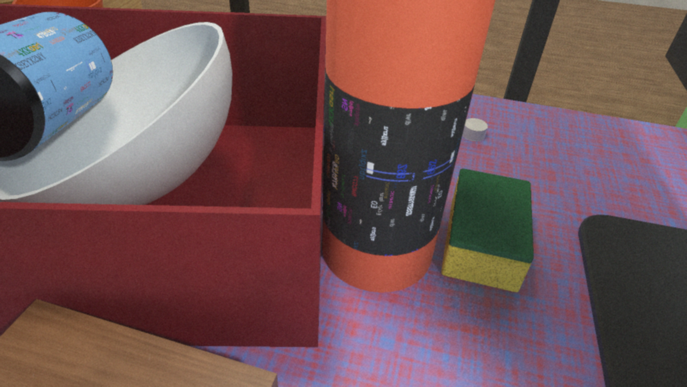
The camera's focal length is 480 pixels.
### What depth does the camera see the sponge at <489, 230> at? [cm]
Approximately 34.9 centimetres

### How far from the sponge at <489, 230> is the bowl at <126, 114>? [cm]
Approximately 31.5 centimetres

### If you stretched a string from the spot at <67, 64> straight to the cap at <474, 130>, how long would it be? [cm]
Approximately 36.6 centimetres

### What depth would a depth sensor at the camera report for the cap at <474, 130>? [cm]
Approximately 49.7 centimetres

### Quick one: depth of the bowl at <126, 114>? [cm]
Approximately 41.4 centimetres

